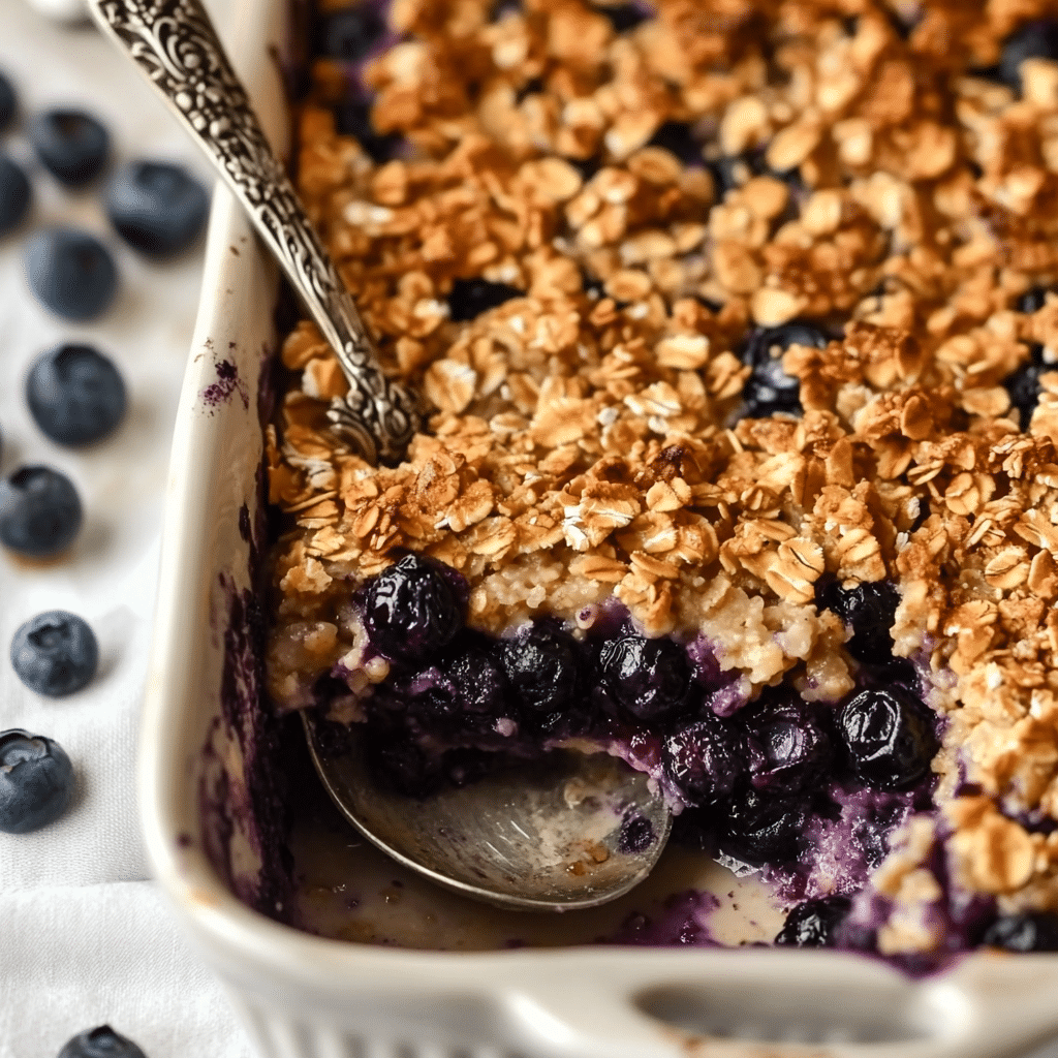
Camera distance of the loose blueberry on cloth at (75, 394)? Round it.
roughly 0.32 m

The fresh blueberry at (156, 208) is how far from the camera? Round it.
roughly 0.34 m

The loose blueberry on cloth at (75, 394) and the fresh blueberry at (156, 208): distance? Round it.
roughly 0.03 m

